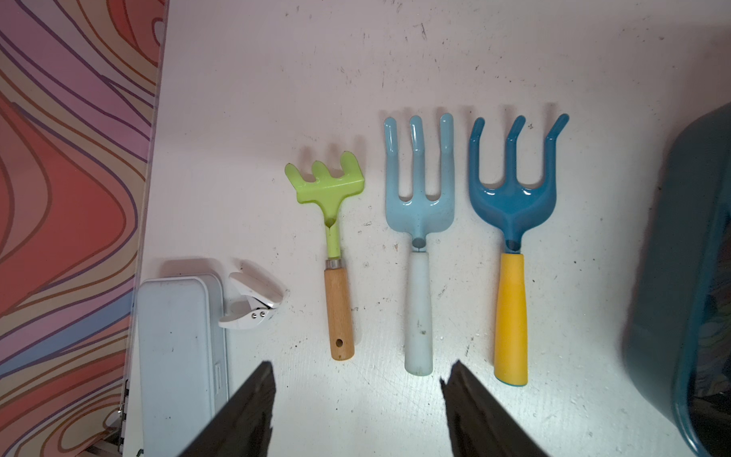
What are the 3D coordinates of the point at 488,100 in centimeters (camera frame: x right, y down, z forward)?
(11.4, -11.1, 25.2)

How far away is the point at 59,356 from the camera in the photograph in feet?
1.003

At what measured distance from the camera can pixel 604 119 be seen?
0.772ft

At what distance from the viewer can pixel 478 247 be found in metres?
0.252

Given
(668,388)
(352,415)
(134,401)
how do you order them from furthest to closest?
(134,401) → (352,415) → (668,388)

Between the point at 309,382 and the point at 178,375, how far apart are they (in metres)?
0.135

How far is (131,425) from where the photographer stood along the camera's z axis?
314 mm

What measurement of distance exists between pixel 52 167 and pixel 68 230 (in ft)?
0.219

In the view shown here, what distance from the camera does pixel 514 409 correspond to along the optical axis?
0.245 metres

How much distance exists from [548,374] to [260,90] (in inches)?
15.18

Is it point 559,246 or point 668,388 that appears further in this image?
point 559,246

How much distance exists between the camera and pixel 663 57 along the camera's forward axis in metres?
0.229

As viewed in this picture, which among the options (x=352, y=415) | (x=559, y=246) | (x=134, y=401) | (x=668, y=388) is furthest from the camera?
(x=134, y=401)

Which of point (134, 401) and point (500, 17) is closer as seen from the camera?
point (500, 17)

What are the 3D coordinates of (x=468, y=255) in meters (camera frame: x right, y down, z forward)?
(0.095, 0.023, 0.253)

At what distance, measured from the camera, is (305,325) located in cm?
28.0

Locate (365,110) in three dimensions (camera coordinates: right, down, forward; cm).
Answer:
(-0.1, -11.2, 27.2)

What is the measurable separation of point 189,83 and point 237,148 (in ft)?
0.328

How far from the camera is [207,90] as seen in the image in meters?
0.306

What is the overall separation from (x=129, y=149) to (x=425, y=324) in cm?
42.3

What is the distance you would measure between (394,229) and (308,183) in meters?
0.095

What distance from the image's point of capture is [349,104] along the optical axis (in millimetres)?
275
